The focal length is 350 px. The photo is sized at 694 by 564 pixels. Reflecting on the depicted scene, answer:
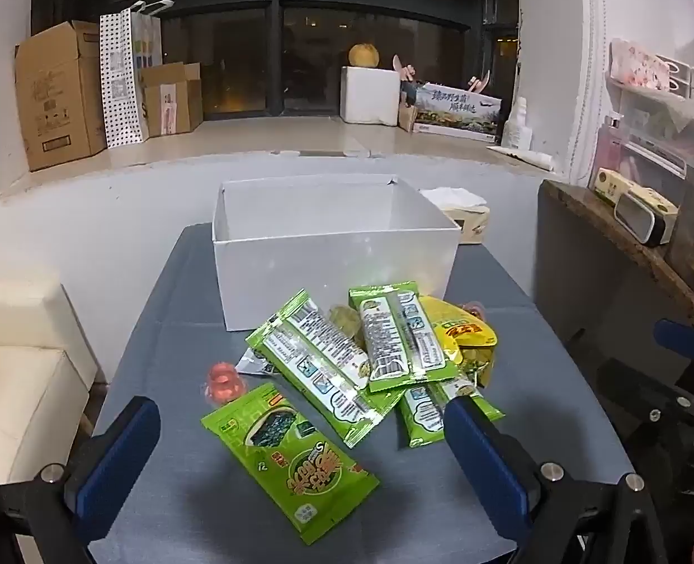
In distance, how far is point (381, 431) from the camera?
0.986 ft

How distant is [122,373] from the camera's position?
31.5cm

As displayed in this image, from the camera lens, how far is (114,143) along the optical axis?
0.73m

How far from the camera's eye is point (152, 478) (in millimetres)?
226

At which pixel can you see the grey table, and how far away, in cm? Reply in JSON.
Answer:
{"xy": [288, 537], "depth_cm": 20.8}

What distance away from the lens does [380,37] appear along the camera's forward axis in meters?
0.98

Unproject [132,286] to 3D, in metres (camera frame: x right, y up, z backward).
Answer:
(-0.505, -0.006, -0.703)

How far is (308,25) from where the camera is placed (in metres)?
0.92

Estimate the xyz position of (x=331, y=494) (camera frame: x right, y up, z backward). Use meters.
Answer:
(-0.008, -0.165, -0.231)

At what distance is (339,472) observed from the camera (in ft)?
0.81

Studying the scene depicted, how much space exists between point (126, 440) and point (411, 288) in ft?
1.15

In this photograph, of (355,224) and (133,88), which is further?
(133,88)

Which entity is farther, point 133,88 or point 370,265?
point 133,88

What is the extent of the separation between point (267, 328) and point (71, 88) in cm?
82.1

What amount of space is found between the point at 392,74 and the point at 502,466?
41.70 inches

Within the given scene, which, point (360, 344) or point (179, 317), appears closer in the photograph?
point (360, 344)

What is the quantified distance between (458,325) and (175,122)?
0.89 meters

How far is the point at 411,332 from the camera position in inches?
12.68
